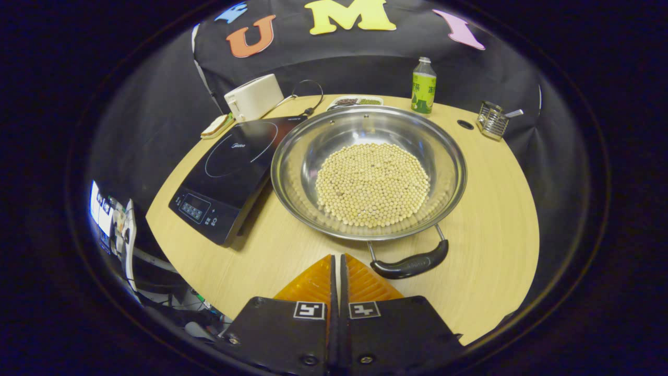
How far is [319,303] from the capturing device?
0.069m

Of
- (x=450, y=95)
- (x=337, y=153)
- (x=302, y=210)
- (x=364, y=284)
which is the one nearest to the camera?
(x=364, y=284)

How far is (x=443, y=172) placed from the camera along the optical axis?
0.727 feet

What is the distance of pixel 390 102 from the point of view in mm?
482

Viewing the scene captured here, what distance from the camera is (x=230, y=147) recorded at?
0.344 meters

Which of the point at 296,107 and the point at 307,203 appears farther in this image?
the point at 296,107

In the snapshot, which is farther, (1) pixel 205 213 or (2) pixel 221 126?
(2) pixel 221 126

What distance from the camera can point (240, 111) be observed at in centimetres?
47.3

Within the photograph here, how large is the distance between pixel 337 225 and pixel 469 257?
0.210 metres

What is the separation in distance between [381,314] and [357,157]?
0.282 metres

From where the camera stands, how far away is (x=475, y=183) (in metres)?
0.242

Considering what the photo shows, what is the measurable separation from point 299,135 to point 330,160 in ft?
0.254

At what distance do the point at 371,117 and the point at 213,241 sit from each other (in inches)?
14.61

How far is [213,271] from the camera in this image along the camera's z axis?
21.3 cm

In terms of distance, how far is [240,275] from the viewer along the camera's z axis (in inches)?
8.23

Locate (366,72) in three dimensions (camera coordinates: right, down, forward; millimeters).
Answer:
(136, -580, 539)

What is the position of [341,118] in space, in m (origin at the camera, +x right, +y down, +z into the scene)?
(0.013, -0.161, 0.298)

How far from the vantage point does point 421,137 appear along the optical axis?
26.4cm

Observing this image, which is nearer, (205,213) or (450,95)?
(205,213)

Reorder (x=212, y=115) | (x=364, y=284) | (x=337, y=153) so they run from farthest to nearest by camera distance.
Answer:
(x=212, y=115)
(x=337, y=153)
(x=364, y=284)

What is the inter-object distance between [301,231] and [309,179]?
0.098 meters

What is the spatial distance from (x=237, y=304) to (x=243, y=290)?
0.036 meters

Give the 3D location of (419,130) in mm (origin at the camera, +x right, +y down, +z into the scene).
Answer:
(157, -130, 263)
